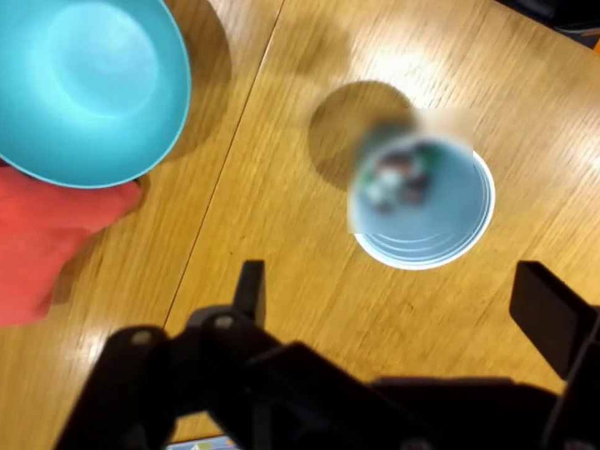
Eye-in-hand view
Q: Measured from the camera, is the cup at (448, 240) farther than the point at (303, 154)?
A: no
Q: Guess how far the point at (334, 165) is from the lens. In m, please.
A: It's roughly 0.41 m from the lens.
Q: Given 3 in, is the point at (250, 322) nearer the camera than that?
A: no
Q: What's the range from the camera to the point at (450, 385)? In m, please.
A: Somewhere near 0.09 m.
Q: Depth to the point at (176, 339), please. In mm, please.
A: It's about 117 mm away.
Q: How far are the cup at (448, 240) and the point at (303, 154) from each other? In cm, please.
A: Best guess: 15 cm.
